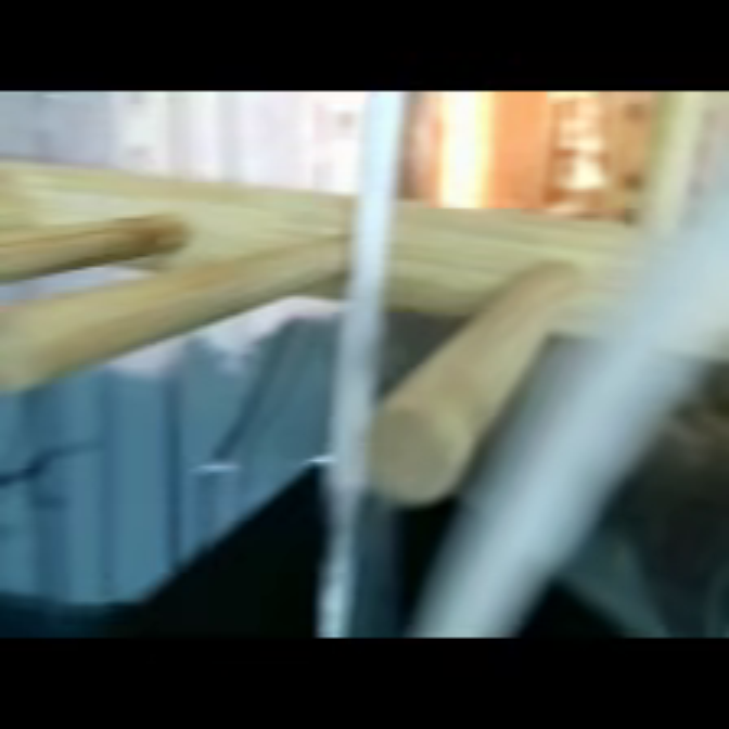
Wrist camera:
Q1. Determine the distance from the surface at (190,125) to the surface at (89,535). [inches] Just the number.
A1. 4.9

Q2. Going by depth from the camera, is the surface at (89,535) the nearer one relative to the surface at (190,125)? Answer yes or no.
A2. No.

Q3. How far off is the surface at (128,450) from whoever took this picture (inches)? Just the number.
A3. 8.7

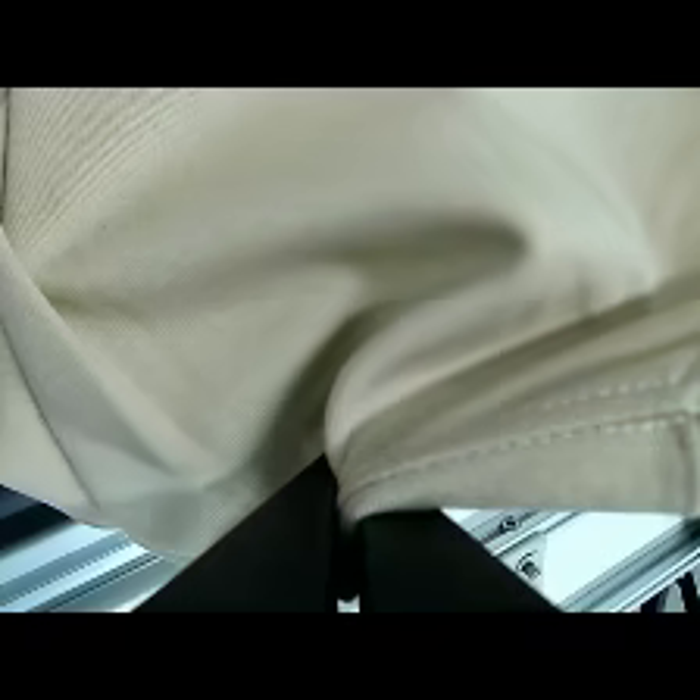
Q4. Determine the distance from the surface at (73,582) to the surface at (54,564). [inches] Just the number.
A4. 0.5

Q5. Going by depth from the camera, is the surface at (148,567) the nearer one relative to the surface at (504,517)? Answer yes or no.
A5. Yes.

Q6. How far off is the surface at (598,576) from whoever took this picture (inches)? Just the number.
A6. 19.8

